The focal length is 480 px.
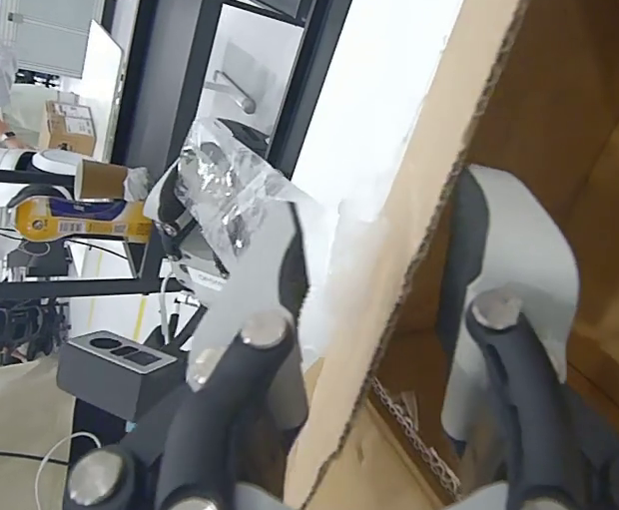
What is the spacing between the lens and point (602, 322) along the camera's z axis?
0.284 meters

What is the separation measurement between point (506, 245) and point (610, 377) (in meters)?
0.249

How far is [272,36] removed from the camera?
1.816m

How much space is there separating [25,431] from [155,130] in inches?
17.59

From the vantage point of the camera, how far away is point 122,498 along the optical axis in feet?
0.251

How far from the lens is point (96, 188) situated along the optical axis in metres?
0.835

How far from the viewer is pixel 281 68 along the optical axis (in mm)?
1741

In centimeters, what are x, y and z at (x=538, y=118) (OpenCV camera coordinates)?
(11.8, -6.7, 23.8)

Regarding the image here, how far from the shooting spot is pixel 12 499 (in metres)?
0.696

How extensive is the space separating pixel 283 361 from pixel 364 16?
488 mm

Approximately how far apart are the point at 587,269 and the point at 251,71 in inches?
72.18

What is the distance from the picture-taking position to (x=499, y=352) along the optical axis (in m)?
0.080

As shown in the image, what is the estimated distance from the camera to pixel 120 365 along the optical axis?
30.2 cm

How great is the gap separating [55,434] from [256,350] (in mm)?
782

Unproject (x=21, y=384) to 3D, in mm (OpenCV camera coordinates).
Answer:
(-415, 191, 788)

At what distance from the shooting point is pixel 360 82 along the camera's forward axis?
0.504 m

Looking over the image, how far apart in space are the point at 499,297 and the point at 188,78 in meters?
0.651

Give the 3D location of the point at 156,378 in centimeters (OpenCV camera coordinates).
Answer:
(-8.9, 7.4, 30.6)
